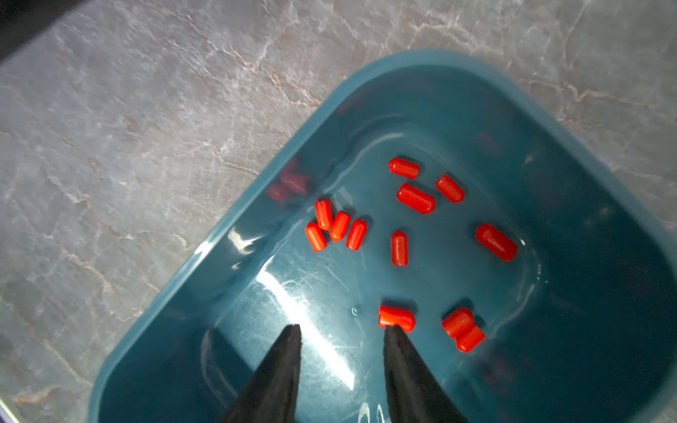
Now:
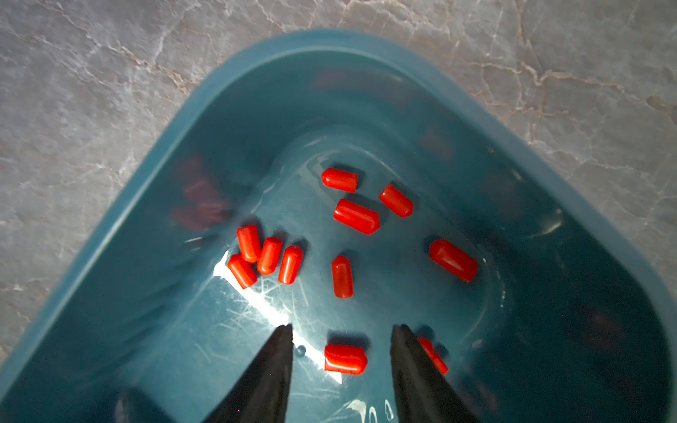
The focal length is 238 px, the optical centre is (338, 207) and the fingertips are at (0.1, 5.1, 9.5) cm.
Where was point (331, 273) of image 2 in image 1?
[390, 244]
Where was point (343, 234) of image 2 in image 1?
[403, 213]
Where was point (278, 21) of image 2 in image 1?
[361, 38]
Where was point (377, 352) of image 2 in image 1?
[424, 316]
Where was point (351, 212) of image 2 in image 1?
[412, 195]
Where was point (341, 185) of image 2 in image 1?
[404, 172]
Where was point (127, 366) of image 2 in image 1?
[214, 307]
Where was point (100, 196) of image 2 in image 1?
[203, 168]
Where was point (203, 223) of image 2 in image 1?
[290, 196]
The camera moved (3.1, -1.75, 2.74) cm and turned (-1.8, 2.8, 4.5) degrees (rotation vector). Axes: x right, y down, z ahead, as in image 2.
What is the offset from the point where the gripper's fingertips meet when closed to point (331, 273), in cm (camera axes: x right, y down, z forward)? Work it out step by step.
In image 1: (390, 244)
Lens distortion: small
With the camera's turn undone = (390, 244) rotated by (1.8, -2.8, -4.5) degrees = (380, 232)
Disparity in x = 380 − 331 = 49 px
Pixels from centre = 380 − 338 = 42 px
Depth = (focal length × move right − pixels from centre × move ahead) / disparity = (238 × 3.1 − 42 × 2.74) / 49 = (737.8 − 115.08) / 49 = 622.72 / 49 = 12.7 cm
Right of the camera ≈ -0.4 cm
Down from the camera ≈ 3.3 cm
From the fingertips = (right, down, depth) − fingertips = (-0.4, 3.3, 12.7) − (0.1, 5.1, 9.5) = (-0.5, -1.8, 3.2) cm
Between the fingers? no
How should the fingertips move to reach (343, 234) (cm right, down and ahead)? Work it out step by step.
In image 1: (403, 213)
Lens distortion: small
With the camera's turn undone = (403, 213) rotated by (1.8, -2.8, -4.5) degrees = (391, 201)
Disparity in x = 391 − 343 = 48 px
Pixels from centre = 391 − 338 = 53 px
Depth = (focal length × move right − pixels from centre × move ahead) / disparity = (238 × 3.1 − 53 × 2.74) / 48 = (737.8 − 145.22) / 48 = 592.58 / 48 = 12.3 cm
Right of the camera = (x − centre x) × depth / focal length = (343 − 338) × 12.3 / 238 = 0.3 cm
Down from the camera = (y − centre y) × depth / focal length = (234 − 207) × 12.3 / 238 = 1.4 cm
From the fingertips = (right, down, depth) − fingertips = (0.3, 1.4, 12.3) − (0.1, 5.1, 9.5) = (0.2, -3.7, 2.8) cm
Between the fingers? no
